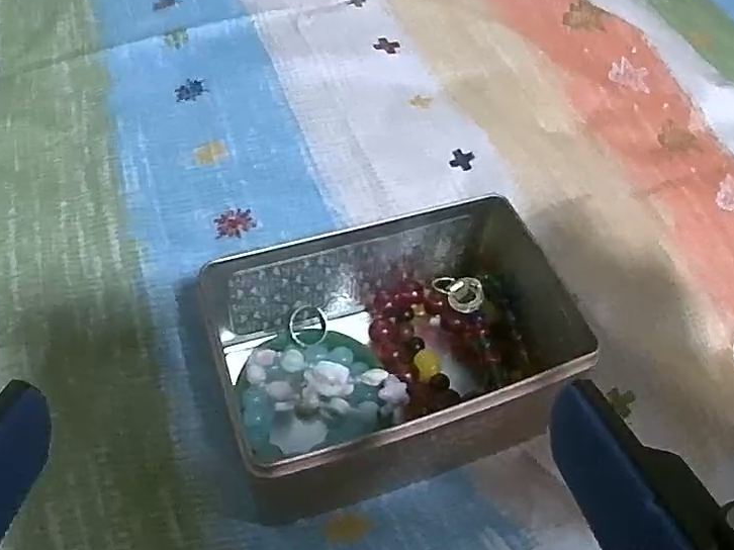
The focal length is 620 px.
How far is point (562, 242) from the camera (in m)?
0.328
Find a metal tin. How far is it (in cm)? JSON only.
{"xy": [246, 295], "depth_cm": 26.6}
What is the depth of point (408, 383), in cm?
27.8
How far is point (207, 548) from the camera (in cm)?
22.5
